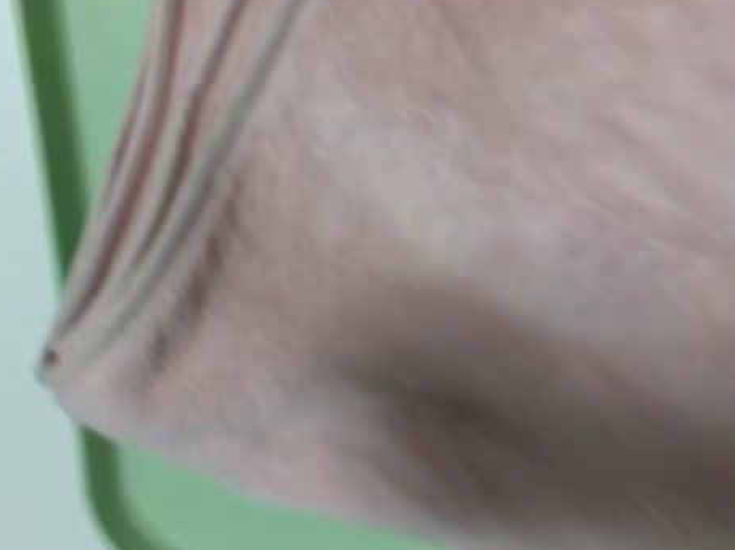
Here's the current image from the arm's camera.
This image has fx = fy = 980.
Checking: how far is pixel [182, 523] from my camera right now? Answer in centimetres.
29.7 centimetres
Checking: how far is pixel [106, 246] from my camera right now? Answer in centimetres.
26.2 centimetres
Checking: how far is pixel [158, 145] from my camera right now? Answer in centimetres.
25.0 centimetres
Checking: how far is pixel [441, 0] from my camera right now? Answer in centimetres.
22.4 centimetres
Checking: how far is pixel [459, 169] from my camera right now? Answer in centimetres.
23.2 centimetres
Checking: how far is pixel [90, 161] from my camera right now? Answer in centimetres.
26.7 centimetres
